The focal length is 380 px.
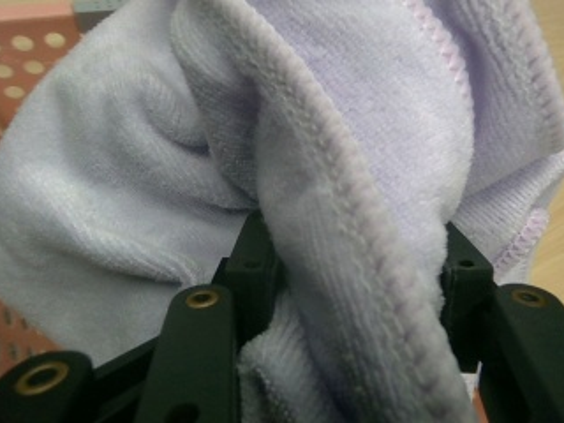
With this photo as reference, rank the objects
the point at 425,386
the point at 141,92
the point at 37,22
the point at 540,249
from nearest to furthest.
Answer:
1. the point at 425,386
2. the point at 141,92
3. the point at 37,22
4. the point at 540,249

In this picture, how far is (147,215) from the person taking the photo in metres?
0.096

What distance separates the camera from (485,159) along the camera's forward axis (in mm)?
85

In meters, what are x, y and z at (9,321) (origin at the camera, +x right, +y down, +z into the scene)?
(-0.116, 0.047, 0.170)

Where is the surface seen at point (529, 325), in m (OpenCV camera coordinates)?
(0.041, 0.019, 0.060)

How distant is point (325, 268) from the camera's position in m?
0.066

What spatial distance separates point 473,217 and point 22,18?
0.790 ft

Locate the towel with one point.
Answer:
(356, 177)

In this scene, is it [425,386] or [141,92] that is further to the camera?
[141,92]

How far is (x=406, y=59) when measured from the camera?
0.233ft

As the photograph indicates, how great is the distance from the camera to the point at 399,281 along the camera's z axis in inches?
2.32

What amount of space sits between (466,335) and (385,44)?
60mm

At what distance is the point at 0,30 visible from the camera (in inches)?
8.23

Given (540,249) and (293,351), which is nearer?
(293,351)

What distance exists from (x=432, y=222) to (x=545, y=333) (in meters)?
0.025

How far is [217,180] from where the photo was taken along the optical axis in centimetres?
9.4

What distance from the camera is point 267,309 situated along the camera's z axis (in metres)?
0.076

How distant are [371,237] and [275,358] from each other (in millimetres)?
31
